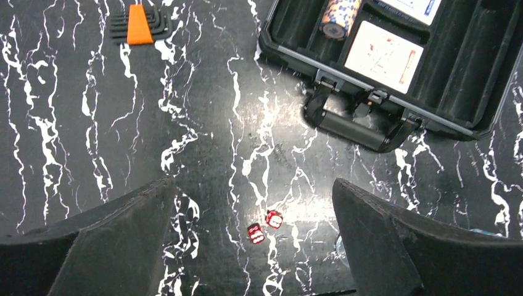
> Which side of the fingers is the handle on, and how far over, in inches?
right by 6.7in
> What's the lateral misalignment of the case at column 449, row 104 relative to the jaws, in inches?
right by 10.8in
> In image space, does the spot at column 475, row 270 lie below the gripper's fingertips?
yes
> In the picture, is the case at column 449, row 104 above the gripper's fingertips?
yes
